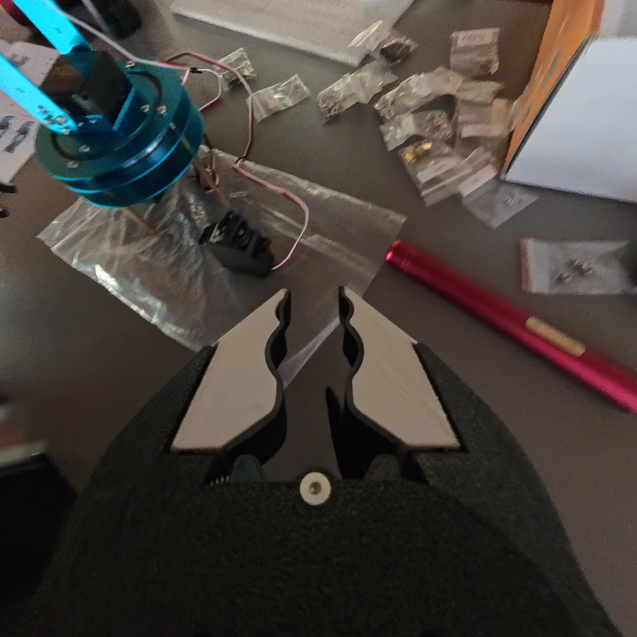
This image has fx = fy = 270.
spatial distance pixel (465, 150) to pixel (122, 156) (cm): 26
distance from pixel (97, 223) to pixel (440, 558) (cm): 35
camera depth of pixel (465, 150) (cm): 22
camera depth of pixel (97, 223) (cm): 26
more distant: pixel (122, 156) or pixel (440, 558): pixel (122, 156)
